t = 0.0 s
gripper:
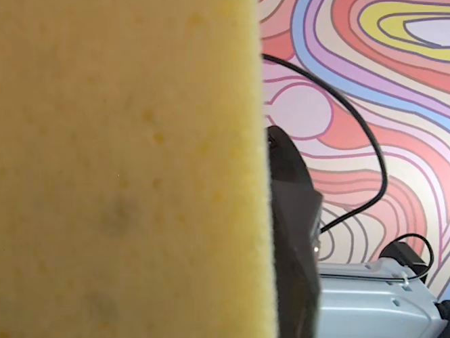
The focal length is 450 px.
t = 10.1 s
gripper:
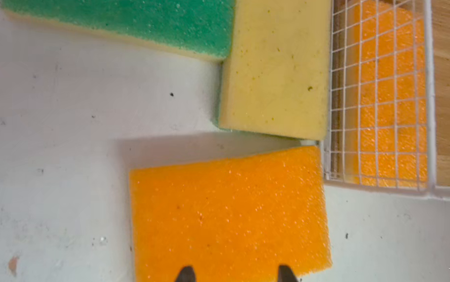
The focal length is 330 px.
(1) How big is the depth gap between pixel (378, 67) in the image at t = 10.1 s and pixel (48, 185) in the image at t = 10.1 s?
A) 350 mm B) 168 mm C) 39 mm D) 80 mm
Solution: C
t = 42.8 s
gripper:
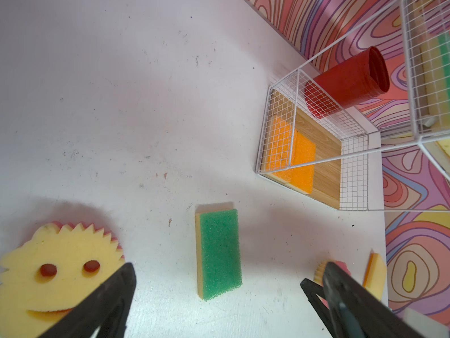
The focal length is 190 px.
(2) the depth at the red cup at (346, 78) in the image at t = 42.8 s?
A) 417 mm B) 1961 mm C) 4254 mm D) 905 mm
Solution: A
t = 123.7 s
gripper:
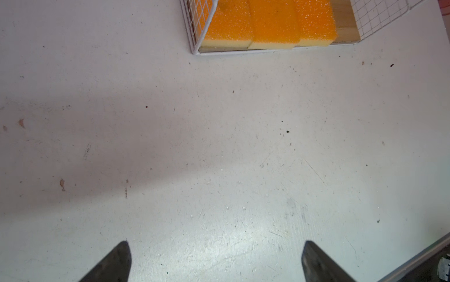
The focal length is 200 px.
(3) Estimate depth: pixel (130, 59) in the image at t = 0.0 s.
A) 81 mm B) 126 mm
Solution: A
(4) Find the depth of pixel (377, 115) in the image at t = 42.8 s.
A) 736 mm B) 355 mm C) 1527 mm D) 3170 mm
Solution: A
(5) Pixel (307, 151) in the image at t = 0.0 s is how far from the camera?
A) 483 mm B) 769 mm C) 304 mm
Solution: B
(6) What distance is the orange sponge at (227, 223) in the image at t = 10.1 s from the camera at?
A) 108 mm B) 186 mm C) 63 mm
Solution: B
